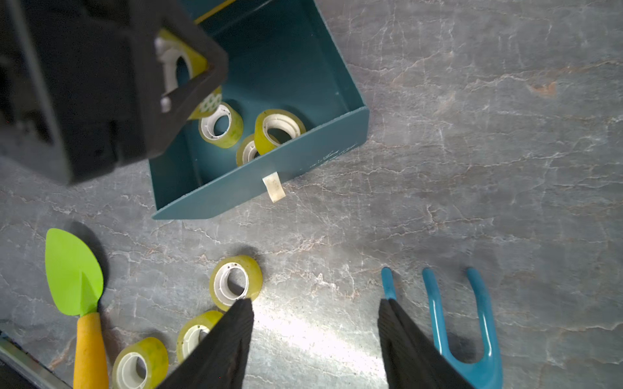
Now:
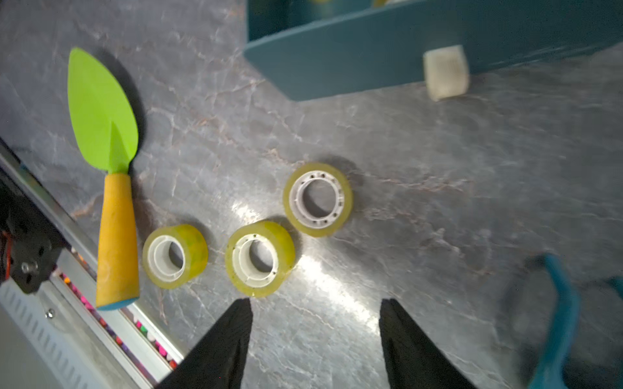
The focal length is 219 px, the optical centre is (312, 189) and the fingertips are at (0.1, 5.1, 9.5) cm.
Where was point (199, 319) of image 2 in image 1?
out of view
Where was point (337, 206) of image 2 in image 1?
[246, 283]
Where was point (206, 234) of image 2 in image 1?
[165, 339]
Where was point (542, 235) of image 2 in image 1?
[376, 257]
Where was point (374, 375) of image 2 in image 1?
out of view
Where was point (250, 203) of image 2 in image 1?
[193, 301]
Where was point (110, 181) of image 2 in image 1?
[82, 322]
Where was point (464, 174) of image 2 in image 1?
[322, 233]
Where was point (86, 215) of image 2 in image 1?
[62, 361]
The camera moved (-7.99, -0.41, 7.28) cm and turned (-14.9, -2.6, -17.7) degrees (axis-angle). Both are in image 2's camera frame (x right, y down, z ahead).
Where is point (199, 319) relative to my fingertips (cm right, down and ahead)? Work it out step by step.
Same point in image 1: out of view, so can't triangulate
Estimated depth: about 18.5 cm
Right of the camera: about -9.6 cm
Down from the camera: about 10.3 cm
From the fingertips = (right, down, depth) - fingertips = (-9.6, 10.3, 18.5) - (0.1, 5.1, 9.5) = (-9.7, 5.2, 9.0) cm
Between the fingers? no
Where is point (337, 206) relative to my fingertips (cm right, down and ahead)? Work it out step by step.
Same point in image 1: (246, 283)
Lens distortion: small
Corrected for the turn = (246, 283) rotated by (14.9, 2.6, 17.7) degrees = (245, 200)
Parallax in x = 245 - 337 = -92 px
Pixels from centre = 245 - 312 = -67 px
Depth = (focal length * move right - pixels from centre * move ahead) / parallax = (219 * (-7.99) - (-67) * 7.28) / (-92) = (-1749.81 - (-487.76)) / (-92) = -1262.05 / (-92) = 13.7 cm
Right of the camera = (x - centre x) * depth / focal length = (337 - 312) * 13.7 / 219 = 1.6 cm
Down from the camera = (y - centre y) * depth / focal length = (206 - 189) * 13.7 / 219 = 1.1 cm
From the fingertips = (right, down, depth) - fingertips = (1.6, 1.1, 13.7) - (0.1, 5.1, 9.5) = (1.5, -4.0, 4.2) cm
Between the fingers? no
